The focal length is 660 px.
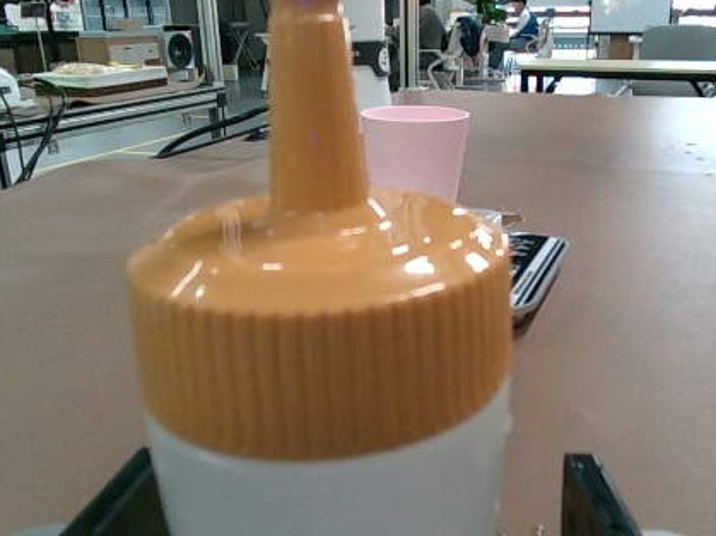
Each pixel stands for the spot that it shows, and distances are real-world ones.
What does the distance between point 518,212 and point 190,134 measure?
1.836 ft

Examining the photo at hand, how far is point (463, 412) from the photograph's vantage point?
87 mm

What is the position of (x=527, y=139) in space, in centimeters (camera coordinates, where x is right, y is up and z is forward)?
(26.5, 20.2, 100.7)

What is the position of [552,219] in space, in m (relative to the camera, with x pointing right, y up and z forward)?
(0.186, 0.047, 0.617)

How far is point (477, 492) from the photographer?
0.096m

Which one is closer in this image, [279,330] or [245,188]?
[279,330]

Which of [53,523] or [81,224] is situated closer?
[53,523]

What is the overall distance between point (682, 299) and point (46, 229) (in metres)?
0.550

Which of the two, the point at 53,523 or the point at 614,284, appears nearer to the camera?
the point at 53,523

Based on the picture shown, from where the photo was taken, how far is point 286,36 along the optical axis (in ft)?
0.247

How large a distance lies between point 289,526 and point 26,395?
1.080ft

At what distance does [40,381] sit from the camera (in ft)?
1.251

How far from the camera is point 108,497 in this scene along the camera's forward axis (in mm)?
133

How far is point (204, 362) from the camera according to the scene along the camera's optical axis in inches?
3.14

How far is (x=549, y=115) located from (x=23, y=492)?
113.2 centimetres

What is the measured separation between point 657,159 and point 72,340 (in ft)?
2.437

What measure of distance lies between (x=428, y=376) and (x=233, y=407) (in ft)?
0.077

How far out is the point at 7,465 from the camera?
314mm

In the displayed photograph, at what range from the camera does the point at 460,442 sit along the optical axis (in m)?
0.088

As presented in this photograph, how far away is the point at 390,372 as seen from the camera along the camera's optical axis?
7.9 cm

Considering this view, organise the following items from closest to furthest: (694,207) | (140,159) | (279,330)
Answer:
(279,330) < (694,207) < (140,159)

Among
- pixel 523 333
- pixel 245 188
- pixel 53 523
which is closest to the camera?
pixel 53 523

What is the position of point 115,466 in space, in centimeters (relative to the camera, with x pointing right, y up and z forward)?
(-10.6, -8.7, 30.8)
